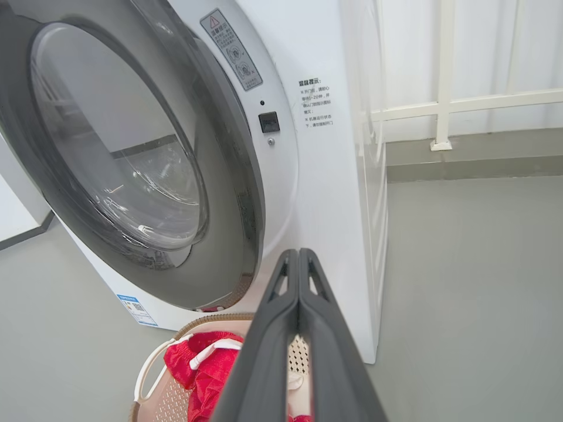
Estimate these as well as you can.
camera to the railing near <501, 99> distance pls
92.1 centimetres.
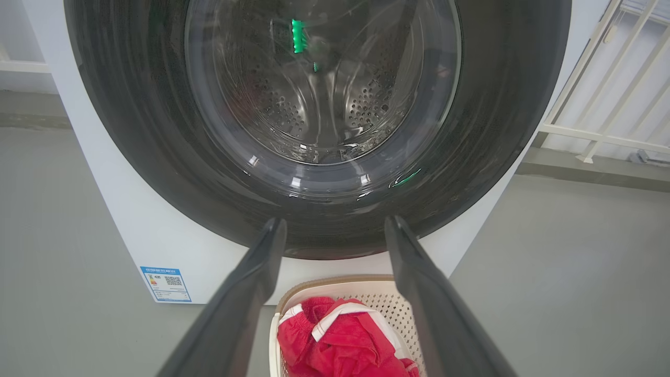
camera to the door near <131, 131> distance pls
27.0 centimetres.
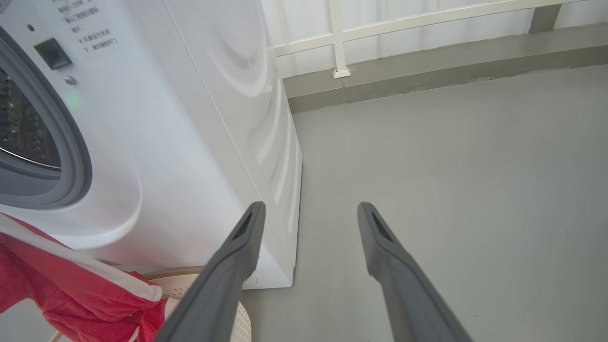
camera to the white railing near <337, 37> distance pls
87.6 centimetres.
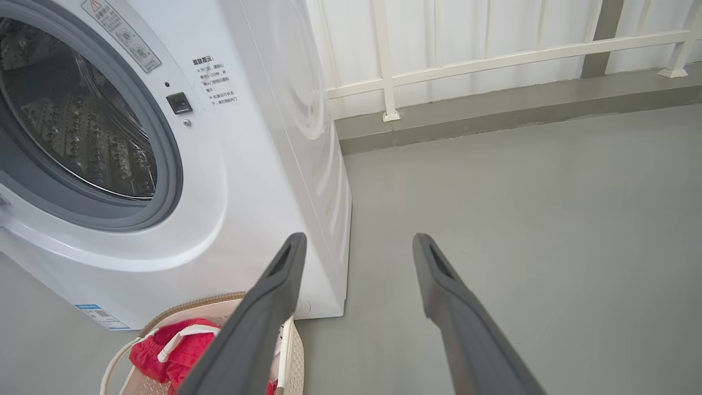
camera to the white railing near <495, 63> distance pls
104.0 centimetres.
